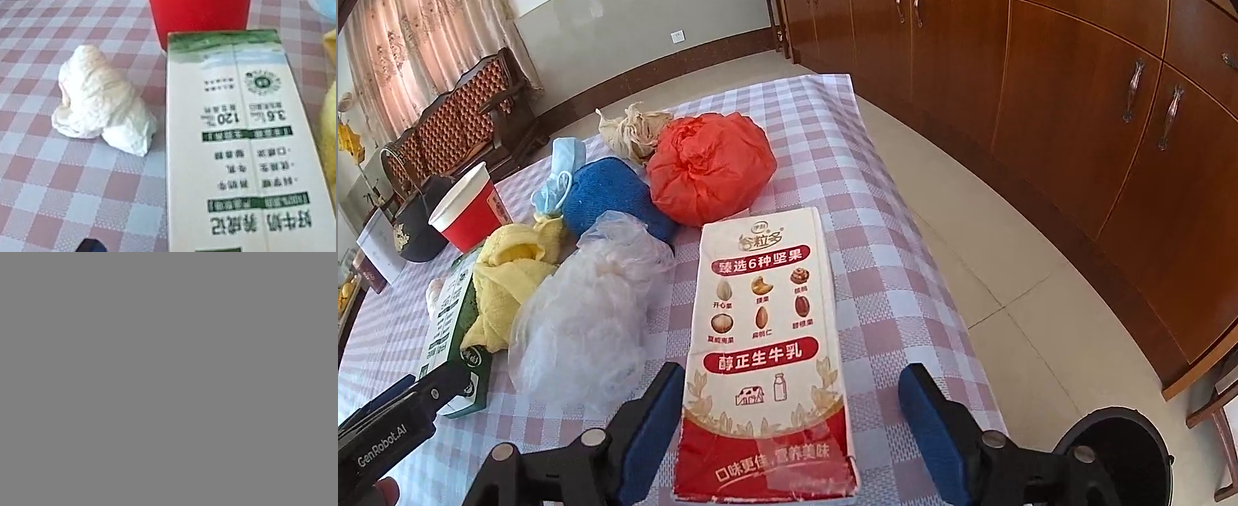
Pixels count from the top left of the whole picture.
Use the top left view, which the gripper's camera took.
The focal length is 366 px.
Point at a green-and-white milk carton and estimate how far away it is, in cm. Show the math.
Position in the image: (252, 171)
Endpoints: (166, 188), (325, 181)
Size in pixels = √((325 − 166)² + (188 − 181)²) = 159 px
Real size ≈ 5.1 cm
Distance from the camera = focal length × real size ÷ size in pixels = 366 × 5.1 ÷ 159 = 11.7 cm
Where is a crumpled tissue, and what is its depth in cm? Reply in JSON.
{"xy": [100, 102], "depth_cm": 15.0}
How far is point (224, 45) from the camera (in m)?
0.158
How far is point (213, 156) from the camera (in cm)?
12.2
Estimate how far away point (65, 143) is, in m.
0.173
